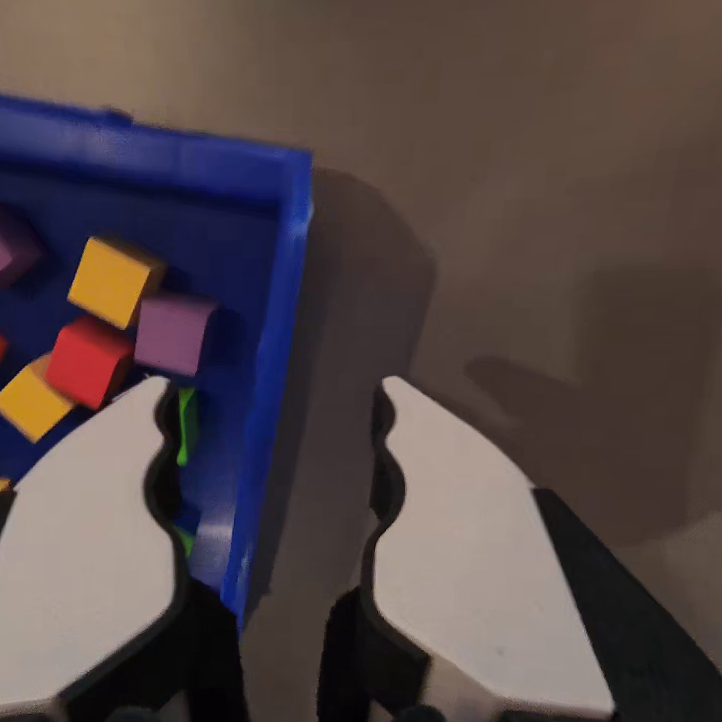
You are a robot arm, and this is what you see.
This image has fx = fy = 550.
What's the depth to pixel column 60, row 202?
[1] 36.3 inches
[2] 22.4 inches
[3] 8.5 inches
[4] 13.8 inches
[3]
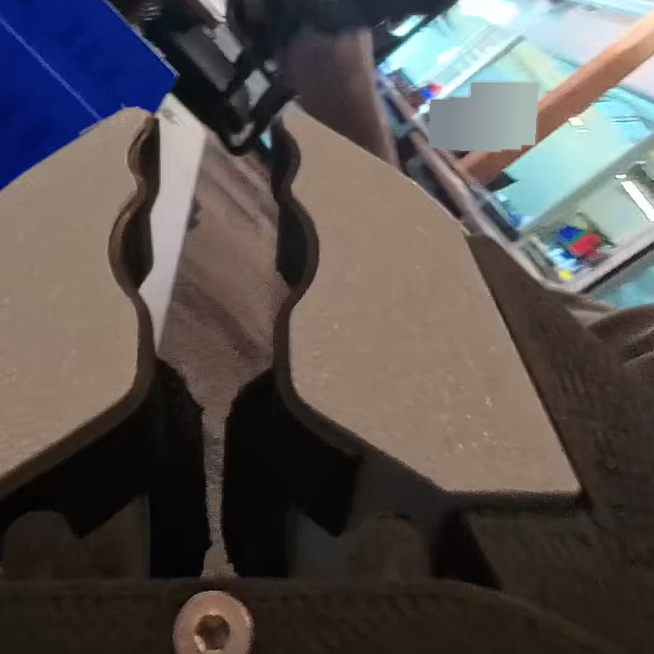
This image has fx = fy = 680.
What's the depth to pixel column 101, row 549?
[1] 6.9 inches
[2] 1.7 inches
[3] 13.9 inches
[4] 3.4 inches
[1]
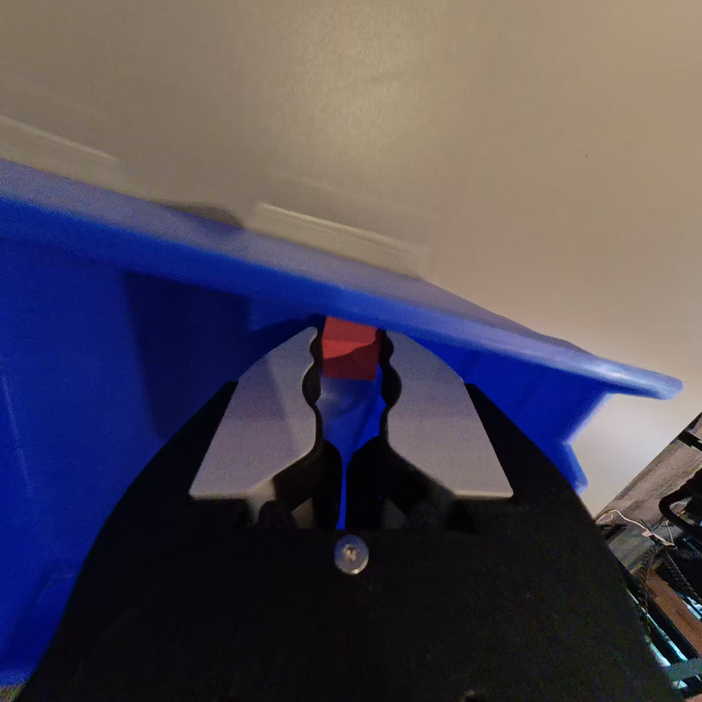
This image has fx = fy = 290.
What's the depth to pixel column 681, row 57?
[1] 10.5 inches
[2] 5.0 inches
[2]
